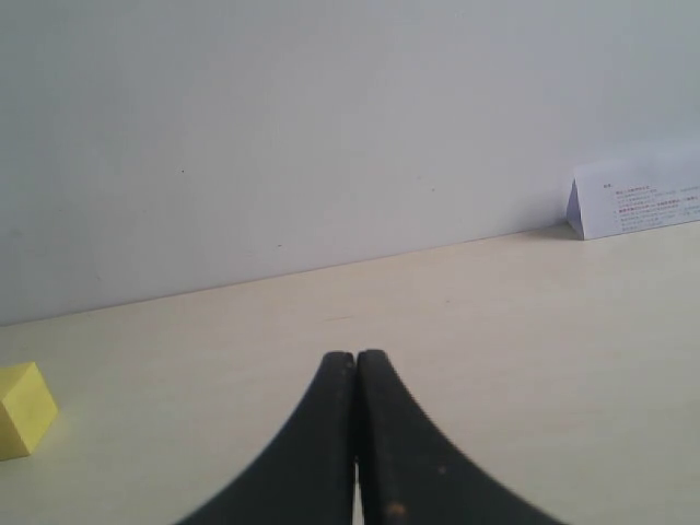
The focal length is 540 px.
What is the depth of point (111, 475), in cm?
39.3
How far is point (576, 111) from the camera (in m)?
0.650
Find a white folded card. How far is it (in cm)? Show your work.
Pixel: (641, 197)
Endpoints: (627, 147), (641, 230)
Apparent size = sqrt((641 - 627)^2 + (230 - 147)^2) = 84 px
True size ≈ 10.5 cm
Depth = focal length * true size / apparent size = 540 * 10.5 / 84 = 67.5 cm
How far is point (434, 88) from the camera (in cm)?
63.3
